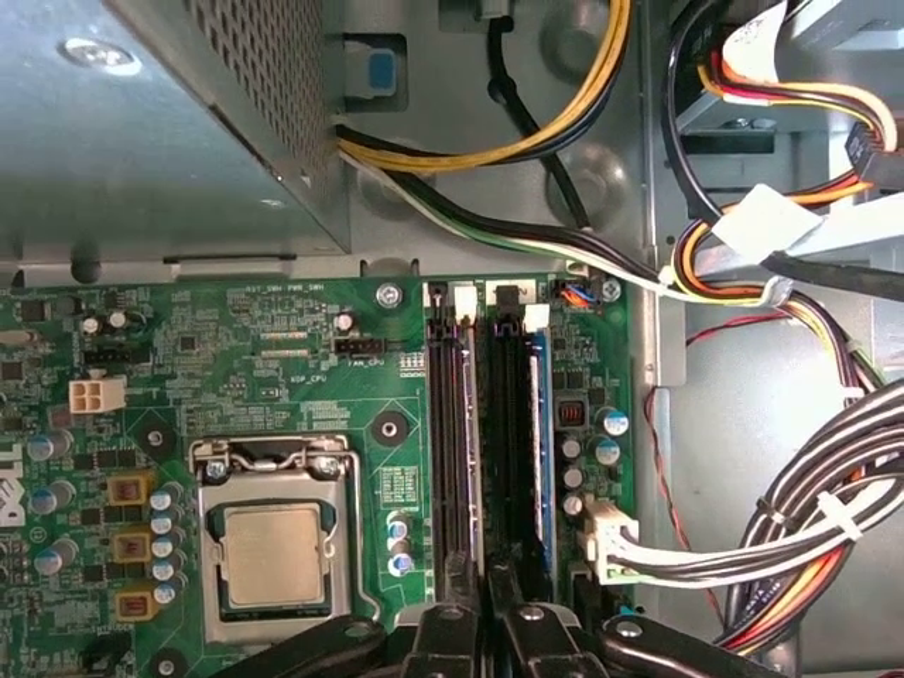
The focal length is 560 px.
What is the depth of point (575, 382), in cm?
18.3
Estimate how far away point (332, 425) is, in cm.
18.2
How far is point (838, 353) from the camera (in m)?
0.153
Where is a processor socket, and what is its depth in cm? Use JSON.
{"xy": [273, 555], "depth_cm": 17.6}
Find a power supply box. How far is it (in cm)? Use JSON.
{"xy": [141, 113], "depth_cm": 6.7}
